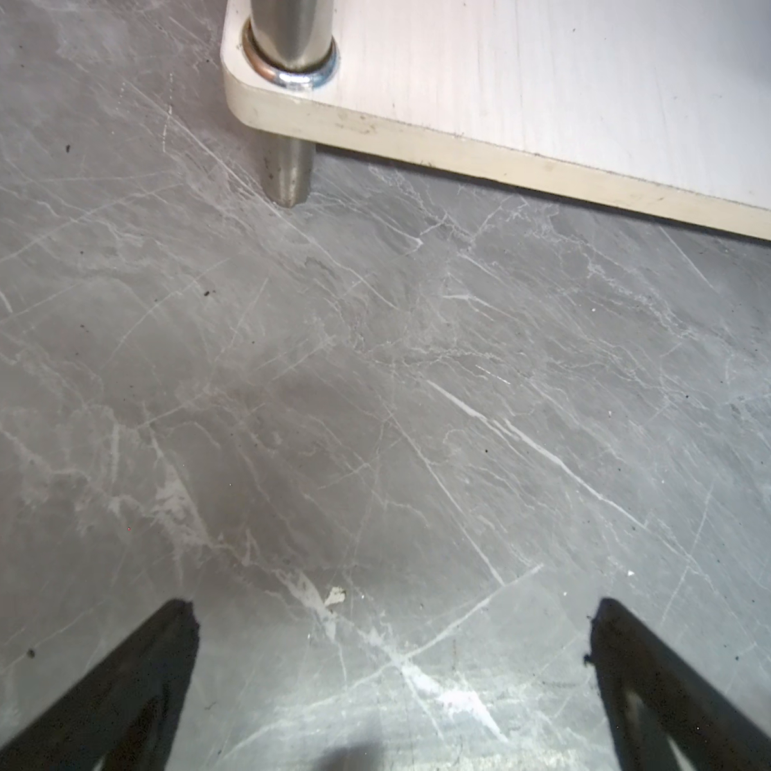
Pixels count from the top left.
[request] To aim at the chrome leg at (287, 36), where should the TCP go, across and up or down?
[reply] Left: 1.3 in; up: 4.5 in
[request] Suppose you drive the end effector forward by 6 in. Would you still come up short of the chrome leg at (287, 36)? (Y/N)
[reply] N
